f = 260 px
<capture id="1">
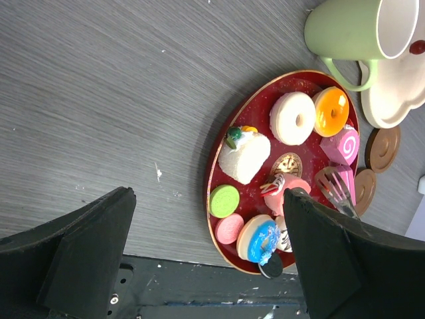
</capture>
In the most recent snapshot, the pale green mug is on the right.
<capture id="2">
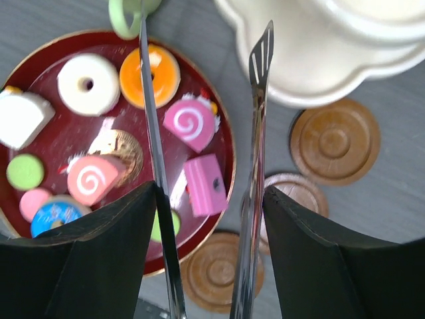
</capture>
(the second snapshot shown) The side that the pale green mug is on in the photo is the left.
